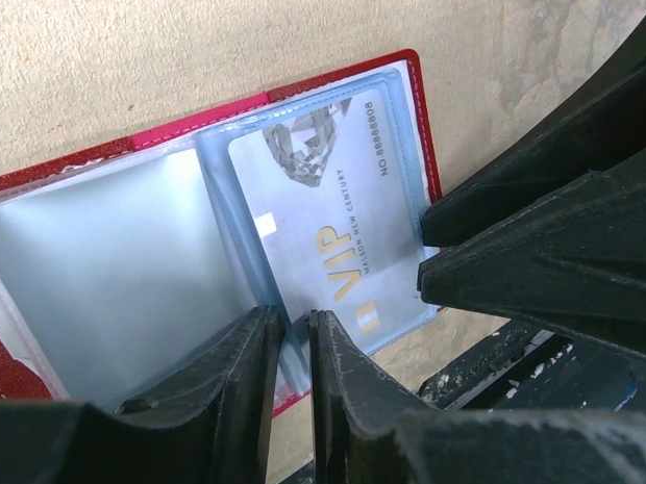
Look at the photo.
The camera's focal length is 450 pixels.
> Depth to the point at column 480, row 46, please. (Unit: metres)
It's roughly 0.181 m from the lens.
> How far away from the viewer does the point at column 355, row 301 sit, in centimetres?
16.1 cm, roughly.
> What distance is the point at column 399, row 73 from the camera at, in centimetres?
15.8 cm.
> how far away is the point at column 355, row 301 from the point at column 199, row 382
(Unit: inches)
~3.3 in
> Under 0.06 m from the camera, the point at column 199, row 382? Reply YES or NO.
NO.
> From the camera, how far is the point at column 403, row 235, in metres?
I'd say 0.167 m.
